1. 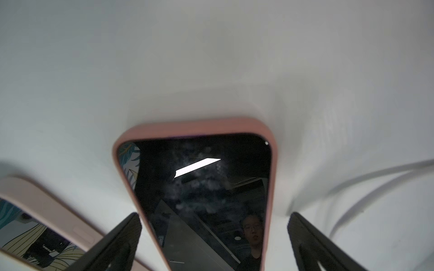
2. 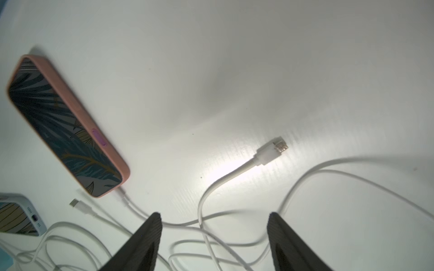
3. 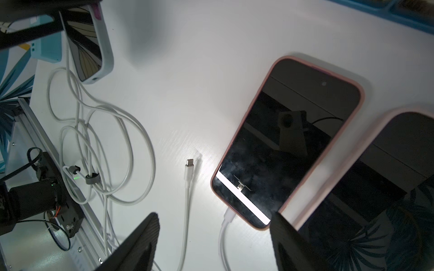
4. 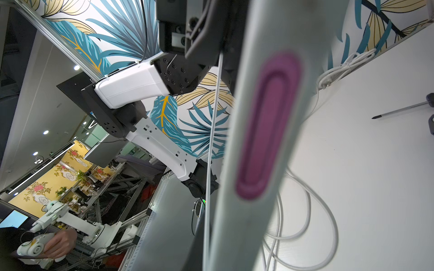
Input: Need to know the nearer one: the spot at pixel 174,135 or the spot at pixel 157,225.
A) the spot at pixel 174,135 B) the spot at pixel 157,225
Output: B) the spot at pixel 157,225
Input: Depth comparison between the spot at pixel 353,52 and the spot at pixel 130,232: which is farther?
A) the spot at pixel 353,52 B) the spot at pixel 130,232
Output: B) the spot at pixel 130,232
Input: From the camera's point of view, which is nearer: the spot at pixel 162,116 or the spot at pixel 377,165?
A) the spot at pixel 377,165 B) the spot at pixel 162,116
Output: A) the spot at pixel 377,165
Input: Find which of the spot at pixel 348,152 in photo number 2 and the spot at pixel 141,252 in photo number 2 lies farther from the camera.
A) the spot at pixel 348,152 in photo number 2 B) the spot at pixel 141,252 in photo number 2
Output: A) the spot at pixel 348,152 in photo number 2
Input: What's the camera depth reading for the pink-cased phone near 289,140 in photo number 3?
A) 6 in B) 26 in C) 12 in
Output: A) 6 in
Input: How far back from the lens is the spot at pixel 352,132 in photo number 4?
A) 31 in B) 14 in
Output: B) 14 in
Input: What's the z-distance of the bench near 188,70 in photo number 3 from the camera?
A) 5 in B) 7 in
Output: B) 7 in
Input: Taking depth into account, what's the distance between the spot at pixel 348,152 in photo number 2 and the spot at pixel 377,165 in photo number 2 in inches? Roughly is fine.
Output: 1 in.
